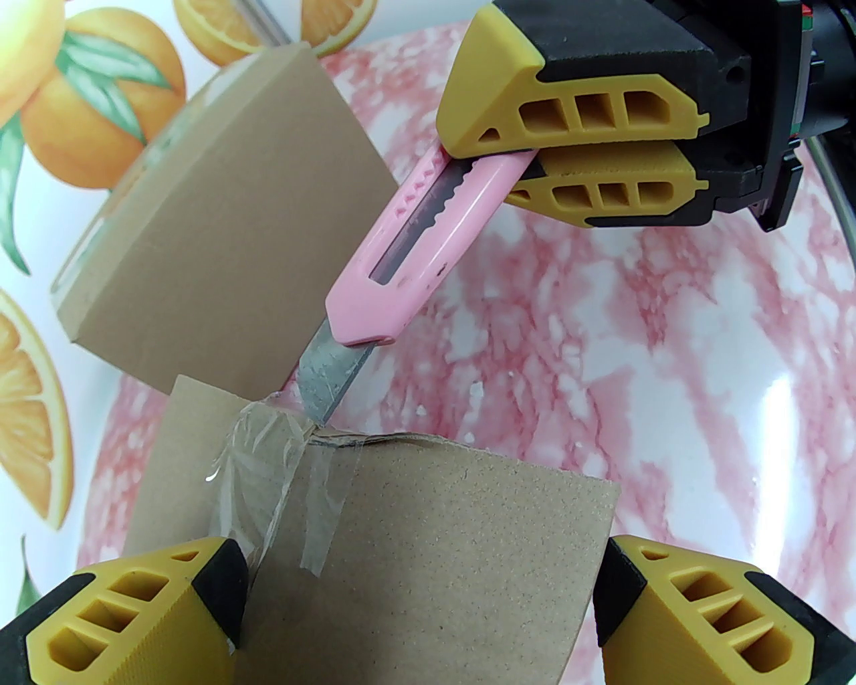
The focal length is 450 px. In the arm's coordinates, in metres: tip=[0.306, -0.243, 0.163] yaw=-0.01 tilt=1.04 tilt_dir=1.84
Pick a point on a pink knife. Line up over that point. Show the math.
Pink knife: pixel (428, 247)
Going straight down, the gripper lands at: (393, 552)
Offset right in the picture ~ 0.018 m
Offset up in the picture ~ 0.063 m
Picture right, in the arm's axes = (cos(yaw), sin(yaw)) = (cos(-0.01), sin(-0.01)) = (1.000, -0.010)
Picture up, in the arm's axes = (-sin(yaw), cos(yaw)) = (0.010, 1.000)
Move = offset right * picture right + offset up * picture up = 0.018 * (1.000, -0.010) + 0.063 * (0.010, 1.000) = (0.019, 0.063) m
Target = tip + move = (0.306, -0.243) + (0.019, 0.063) = (0.325, -0.180) m
Distance to move = sqrt(0.019**2 + 0.063**2) = 0.066 m
Lined up before the move (within 0.02 m)? 0.066 >= 0.02, so no
